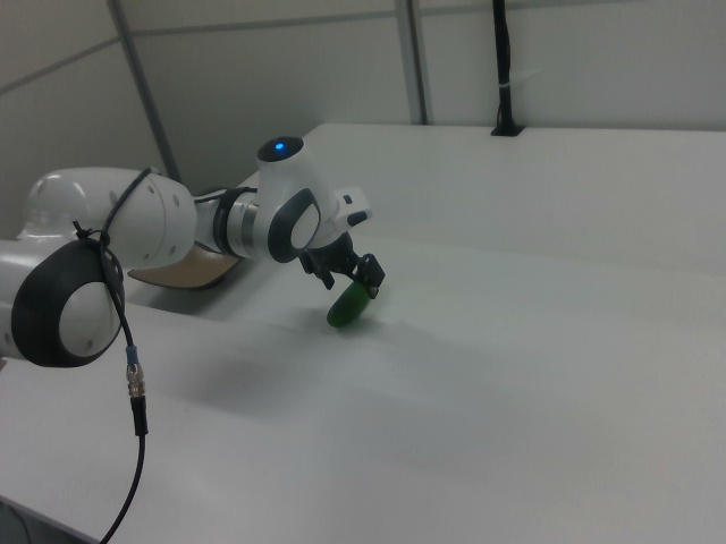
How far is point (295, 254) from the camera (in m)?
0.972
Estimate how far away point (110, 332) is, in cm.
62.8
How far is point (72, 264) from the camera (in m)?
0.605
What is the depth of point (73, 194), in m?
0.661
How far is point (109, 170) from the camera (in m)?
0.714
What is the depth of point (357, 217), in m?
1.071
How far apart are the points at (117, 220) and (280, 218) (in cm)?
28.5
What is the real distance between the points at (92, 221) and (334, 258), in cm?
49.3
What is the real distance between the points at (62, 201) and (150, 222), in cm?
9.1
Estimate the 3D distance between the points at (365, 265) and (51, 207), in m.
0.555
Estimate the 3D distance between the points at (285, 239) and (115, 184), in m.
0.289
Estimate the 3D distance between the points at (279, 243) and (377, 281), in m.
0.253
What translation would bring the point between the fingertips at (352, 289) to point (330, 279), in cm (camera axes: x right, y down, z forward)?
-3.9, -1.8, 1.3
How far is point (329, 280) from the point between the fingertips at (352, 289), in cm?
4.5
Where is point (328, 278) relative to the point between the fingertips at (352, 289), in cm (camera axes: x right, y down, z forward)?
-4.3, -2.0, 0.5
